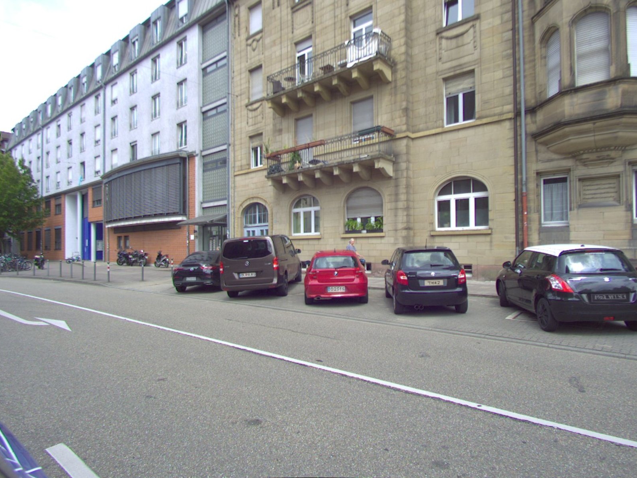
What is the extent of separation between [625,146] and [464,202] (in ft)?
16.4

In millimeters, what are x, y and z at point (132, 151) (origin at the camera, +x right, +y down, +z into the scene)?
(-14997, -6865, 31978)

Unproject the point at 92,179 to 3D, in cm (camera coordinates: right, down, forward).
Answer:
(-2095, -539, 3673)

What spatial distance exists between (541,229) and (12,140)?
237 ft

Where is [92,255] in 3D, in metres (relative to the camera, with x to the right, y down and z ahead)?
(-21.16, 1.51, 37.13)

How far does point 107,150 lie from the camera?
34.7 m

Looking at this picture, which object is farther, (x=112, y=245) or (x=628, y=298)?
(x=112, y=245)

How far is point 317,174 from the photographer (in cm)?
1679

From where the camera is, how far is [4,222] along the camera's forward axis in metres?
38.4

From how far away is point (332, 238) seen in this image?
1741 cm

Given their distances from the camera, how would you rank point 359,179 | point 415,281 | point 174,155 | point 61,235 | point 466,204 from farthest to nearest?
point 61,235, point 174,155, point 359,179, point 466,204, point 415,281

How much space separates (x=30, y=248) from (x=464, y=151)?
55686 mm

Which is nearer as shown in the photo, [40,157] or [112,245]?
[112,245]

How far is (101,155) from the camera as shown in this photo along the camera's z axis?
117ft

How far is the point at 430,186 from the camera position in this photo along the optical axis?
14897mm

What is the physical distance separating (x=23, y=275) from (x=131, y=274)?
797 centimetres

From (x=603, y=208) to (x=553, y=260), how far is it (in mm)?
5090

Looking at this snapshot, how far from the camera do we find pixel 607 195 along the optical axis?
1153 centimetres

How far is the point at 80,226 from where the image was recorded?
39.6 meters

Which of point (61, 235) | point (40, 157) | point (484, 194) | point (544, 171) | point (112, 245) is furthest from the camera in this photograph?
point (40, 157)

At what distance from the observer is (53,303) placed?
11852 mm

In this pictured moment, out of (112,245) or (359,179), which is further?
(112,245)

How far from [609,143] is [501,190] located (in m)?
3.11
